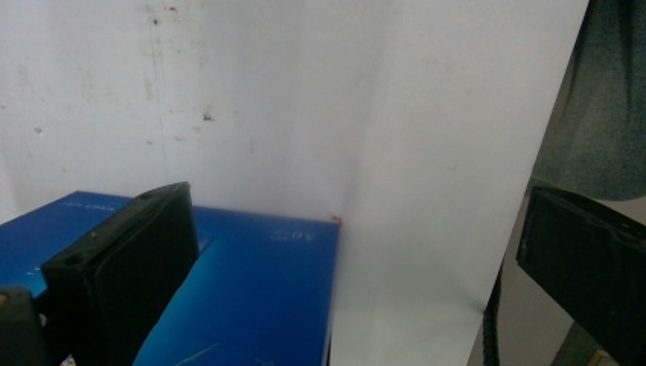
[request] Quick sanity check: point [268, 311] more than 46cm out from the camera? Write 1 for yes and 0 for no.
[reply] 0
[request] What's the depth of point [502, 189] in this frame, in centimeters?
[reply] 26.5
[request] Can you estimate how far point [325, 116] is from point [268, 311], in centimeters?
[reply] 14.6
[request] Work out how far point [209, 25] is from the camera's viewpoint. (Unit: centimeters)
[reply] 23.9
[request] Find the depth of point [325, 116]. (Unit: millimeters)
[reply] 256
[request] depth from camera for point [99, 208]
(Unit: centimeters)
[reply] 27.8
